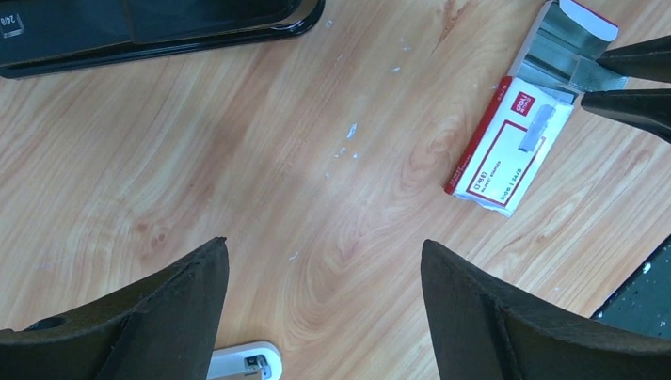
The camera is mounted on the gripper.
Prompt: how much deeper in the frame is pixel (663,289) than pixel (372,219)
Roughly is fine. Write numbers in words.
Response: Four centimetres

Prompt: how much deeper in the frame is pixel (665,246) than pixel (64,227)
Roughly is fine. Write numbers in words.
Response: Five centimetres

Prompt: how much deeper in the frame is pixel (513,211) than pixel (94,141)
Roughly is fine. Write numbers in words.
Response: Four centimetres

